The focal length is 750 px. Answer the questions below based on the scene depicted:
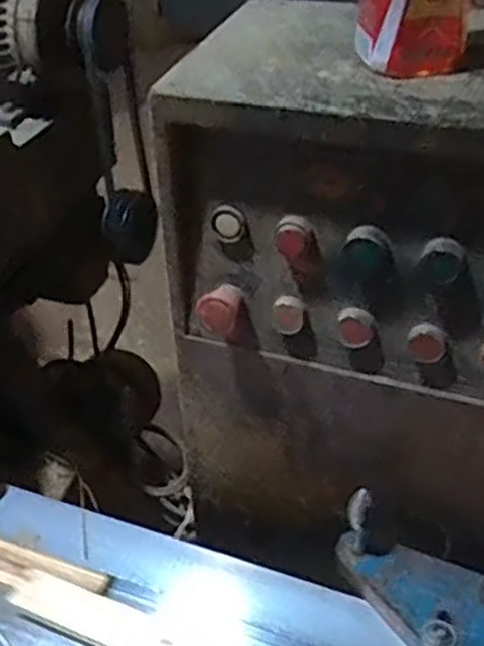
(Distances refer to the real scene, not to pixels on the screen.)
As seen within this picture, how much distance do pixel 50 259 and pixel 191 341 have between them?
18.10 inches

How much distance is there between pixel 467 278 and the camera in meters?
0.551

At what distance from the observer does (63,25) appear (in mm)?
824

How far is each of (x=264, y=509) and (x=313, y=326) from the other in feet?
0.867

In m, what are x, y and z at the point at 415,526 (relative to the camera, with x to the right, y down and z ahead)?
(0.160, 0.190, 0.715)

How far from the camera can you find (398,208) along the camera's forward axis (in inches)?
21.10

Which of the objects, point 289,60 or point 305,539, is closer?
point 289,60

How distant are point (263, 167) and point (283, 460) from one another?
313 mm

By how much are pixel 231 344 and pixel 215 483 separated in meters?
0.205

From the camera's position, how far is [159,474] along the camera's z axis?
4.202 feet

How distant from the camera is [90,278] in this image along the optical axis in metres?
1.095

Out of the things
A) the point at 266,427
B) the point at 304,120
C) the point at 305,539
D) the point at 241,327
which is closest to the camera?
the point at 304,120

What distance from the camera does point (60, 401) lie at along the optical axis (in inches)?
46.80

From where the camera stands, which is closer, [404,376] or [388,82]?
[388,82]

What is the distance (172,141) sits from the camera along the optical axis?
0.569 metres

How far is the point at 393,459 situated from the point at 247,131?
1.060ft

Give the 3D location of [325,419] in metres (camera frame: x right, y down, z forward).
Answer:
(0.074, 0.087, 0.684)

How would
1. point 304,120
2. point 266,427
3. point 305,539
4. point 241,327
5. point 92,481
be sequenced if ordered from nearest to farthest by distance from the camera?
point 304,120
point 241,327
point 266,427
point 305,539
point 92,481

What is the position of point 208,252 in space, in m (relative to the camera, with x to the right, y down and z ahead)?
(-0.029, -0.059, 0.629)

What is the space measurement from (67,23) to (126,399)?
26.81 inches

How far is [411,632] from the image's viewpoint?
643 millimetres

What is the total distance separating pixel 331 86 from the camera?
53.1 centimetres

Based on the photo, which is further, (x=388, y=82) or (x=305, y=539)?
(x=305, y=539)
